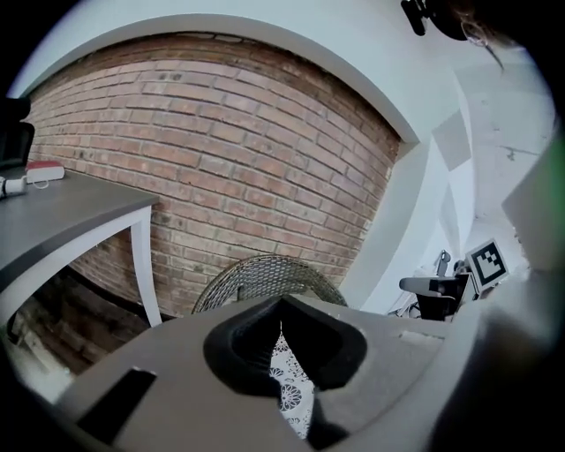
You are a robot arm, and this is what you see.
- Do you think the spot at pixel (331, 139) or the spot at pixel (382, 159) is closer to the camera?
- The spot at pixel (331, 139) is closer.
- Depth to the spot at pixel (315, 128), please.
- 43.9 centimetres, roughly.
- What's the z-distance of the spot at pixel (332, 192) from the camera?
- 54.6 centimetres.
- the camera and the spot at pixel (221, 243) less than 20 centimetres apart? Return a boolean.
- false
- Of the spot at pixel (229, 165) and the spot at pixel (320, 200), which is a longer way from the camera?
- the spot at pixel (320, 200)
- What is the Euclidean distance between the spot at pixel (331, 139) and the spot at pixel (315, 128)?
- About 8.1 centimetres.
